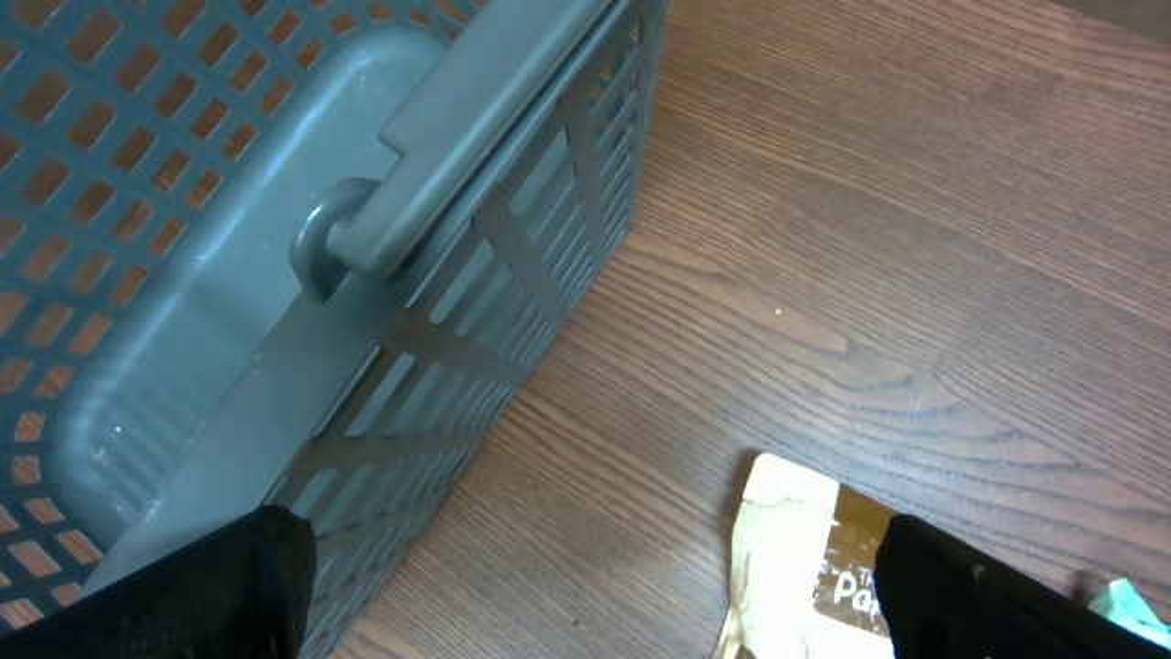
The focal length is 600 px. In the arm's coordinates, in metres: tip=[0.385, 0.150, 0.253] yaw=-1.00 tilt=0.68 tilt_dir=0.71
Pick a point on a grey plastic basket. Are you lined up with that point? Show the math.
Grey plastic basket: pixel (238, 176)
Going straight down, the gripper lands at: (634, 485)
Gap right in the picture: about -0.251 m
Gap up in the picture: about 0.191 m
Picture right, in the arm's axes = (cos(yaw), sin(yaw)) = (cos(-1.00), sin(-1.00)) = (0.540, -0.841)
Picture up, in the arm's axes = (-sin(yaw), cos(yaw)) = (0.841, 0.540)
Move = gap right * picture right + gap up * picture up = -0.251 * (0.540, -0.841) + 0.191 * (0.841, 0.540) = (0.025, 0.314) m
Target = tip + move = (0.385, 0.150) + (0.025, 0.314) = (0.410, 0.464) m
Length of the move = sqrt(0.025^2 + 0.314^2) = 0.315 m
Lined up (within 0.02 m)? 0.315 >= 0.02, so no
